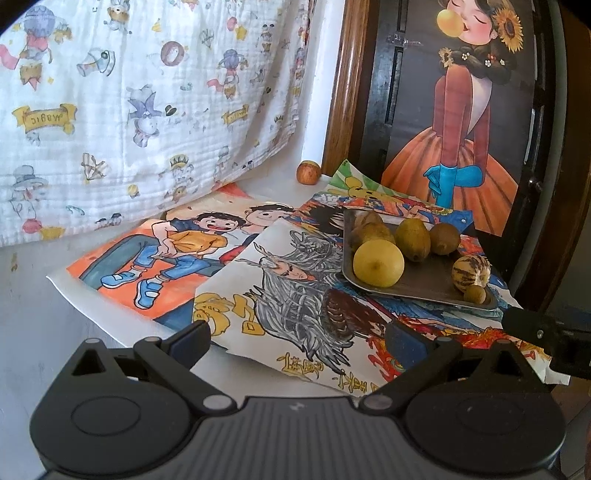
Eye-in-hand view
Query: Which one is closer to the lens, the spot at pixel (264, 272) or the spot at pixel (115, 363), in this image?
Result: The spot at pixel (115, 363).
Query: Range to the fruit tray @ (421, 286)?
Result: Approximately 12 inches.
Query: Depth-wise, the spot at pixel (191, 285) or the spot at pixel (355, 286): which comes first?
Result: The spot at pixel (191, 285).
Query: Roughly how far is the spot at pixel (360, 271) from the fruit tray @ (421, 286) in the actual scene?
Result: Approximately 4 inches.
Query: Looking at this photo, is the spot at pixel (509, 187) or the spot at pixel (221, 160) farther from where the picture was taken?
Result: The spot at pixel (509, 187).
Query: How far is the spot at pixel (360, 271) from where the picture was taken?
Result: Approximately 11 inches.
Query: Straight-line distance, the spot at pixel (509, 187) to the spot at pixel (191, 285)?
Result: Approximately 47 inches.
